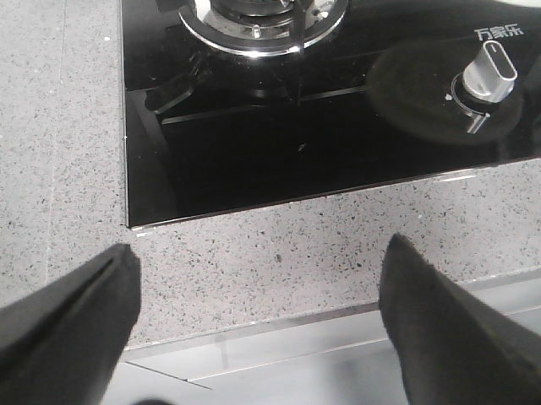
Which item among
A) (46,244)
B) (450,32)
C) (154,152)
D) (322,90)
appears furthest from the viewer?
(450,32)

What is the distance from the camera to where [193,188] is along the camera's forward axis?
329mm

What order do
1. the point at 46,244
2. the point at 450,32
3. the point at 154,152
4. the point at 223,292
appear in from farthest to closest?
the point at 450,32 → the point at 154,152 → the point at 46,244 → the point at 223,292

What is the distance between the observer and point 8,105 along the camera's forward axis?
1.242ft

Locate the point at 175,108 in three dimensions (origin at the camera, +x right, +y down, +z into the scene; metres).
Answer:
(-0.085, -0.067, 0.369)

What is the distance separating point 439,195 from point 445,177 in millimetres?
17

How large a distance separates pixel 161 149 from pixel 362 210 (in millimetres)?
172

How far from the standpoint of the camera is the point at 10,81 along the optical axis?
0.392m

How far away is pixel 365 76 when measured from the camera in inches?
14.97

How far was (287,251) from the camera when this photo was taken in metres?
0.305

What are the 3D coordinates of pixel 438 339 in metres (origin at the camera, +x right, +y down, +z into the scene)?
(0.034, 0.032, 0.085)

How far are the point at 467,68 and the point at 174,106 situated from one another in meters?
0.256

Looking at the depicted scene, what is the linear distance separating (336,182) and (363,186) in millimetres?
22

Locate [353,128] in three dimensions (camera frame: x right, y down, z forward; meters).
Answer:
(0.070, -0.047, 0.353)

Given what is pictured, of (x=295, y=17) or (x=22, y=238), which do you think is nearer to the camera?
(x=22, y=238)

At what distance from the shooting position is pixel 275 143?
0.348m

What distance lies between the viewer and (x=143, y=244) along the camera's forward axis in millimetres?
310

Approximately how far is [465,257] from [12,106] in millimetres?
401

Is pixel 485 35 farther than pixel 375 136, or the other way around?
pixel 485 35

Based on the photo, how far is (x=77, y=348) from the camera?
0.078 metres

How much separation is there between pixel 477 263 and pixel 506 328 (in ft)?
0.826

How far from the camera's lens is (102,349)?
8.8cm

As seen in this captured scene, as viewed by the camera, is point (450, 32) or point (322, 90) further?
point (450, 32)
